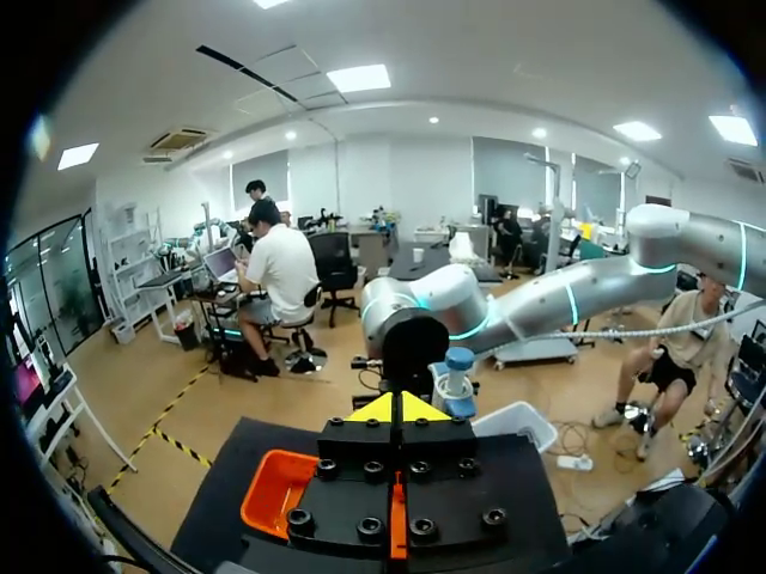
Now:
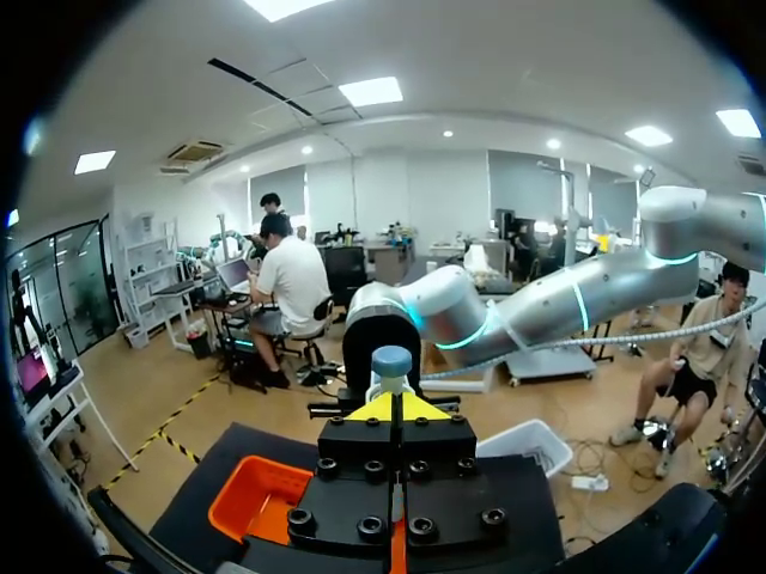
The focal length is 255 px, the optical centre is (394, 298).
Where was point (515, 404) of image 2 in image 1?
[500, 386]
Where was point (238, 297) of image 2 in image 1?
[226, 286]
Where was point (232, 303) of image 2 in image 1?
[221, 293]
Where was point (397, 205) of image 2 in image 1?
[381, 189]
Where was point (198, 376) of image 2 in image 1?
[187, 368]
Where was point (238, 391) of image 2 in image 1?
[229, 381]
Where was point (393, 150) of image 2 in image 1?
[377, 135]
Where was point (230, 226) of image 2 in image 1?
[214, 214]
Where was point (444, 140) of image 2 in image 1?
[430, 126]
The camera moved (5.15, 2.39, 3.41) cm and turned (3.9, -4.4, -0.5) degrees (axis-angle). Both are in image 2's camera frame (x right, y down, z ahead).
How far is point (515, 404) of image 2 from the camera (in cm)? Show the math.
In image 1: (500, 386)
Lens distortion: too large to triangulate
Estimated depth ≈ 147.1 cm
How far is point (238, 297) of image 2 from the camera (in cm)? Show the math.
In image 1: (226, 286)
Lens distortion: too large to triangulate
Estimated depth ≈ 158.7 cm
